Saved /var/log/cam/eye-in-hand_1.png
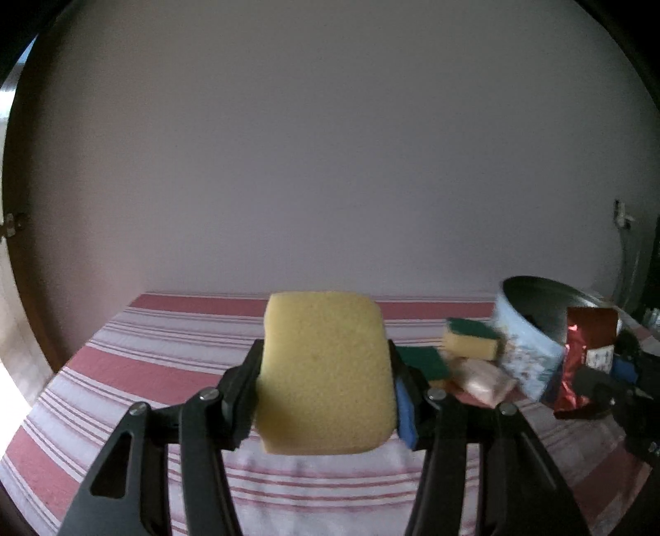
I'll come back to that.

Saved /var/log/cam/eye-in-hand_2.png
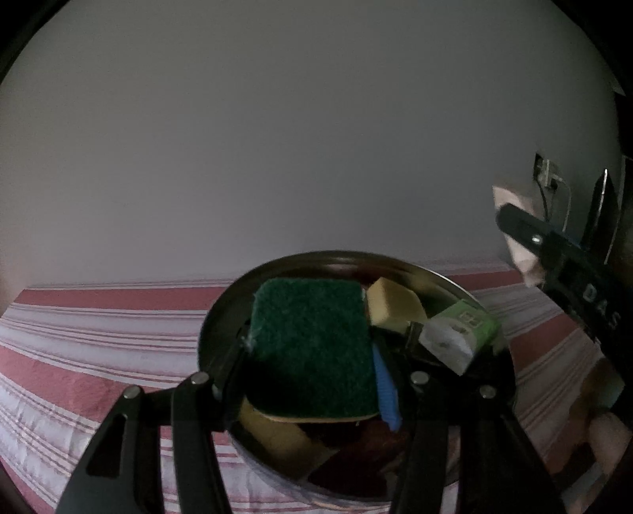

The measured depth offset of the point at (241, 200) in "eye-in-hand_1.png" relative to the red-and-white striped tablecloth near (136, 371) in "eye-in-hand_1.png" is 13.3 cm.
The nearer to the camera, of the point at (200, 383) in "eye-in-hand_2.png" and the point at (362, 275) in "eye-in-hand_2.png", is the point at (200, 383) in "eye-in-hand_2.png".
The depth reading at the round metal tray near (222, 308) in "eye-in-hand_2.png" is 19.1 cm.
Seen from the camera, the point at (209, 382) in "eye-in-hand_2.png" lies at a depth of 7.0 cm.
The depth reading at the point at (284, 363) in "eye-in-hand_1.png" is 8.8 cm.
